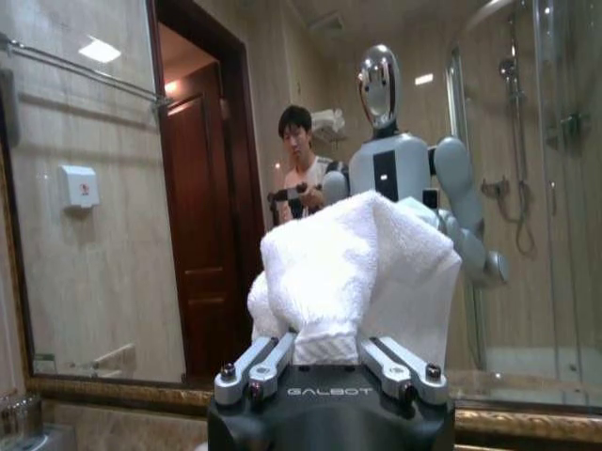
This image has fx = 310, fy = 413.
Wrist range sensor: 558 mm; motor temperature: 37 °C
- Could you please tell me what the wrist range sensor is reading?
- The wrist range sensor is reading 558 mm.
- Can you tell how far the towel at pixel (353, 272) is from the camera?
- 0.17 m.
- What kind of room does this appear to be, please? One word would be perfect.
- Bathroom
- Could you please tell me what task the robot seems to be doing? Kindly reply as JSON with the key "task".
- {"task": "holding a white towel up in front of a mirror"}
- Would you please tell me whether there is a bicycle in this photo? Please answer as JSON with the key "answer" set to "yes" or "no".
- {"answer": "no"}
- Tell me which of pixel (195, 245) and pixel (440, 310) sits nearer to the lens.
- Pixel (440, 310).
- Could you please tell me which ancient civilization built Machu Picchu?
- Machu Picchu was built by the Inca civilization.
